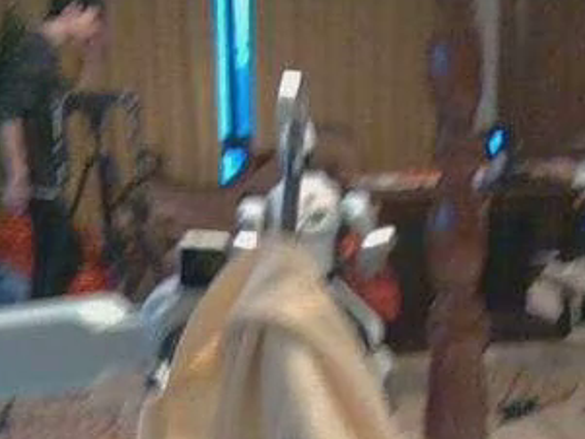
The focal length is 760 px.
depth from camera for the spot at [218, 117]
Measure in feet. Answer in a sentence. I'd say 16.9 feet.
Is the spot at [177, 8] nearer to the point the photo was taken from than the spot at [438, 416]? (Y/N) N
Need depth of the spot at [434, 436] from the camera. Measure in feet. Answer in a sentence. The camera is 3.7 feet from the spot at [434, 436].
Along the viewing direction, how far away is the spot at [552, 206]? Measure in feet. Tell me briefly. Close to 12.5 feet.
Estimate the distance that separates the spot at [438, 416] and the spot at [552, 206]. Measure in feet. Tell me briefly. About 9.6 feet, straight-line.
